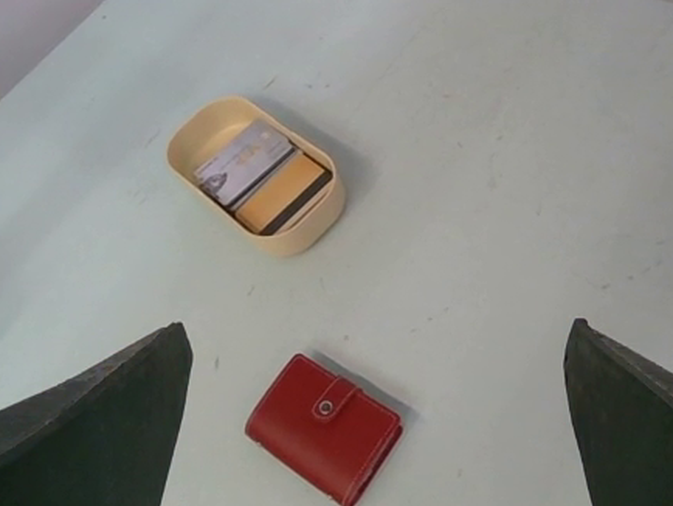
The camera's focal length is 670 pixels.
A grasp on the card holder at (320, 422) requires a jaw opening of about 7 centimeters.
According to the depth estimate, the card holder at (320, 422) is 50 centimeters from the camera.
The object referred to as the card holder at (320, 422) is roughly 11 centimeters long.
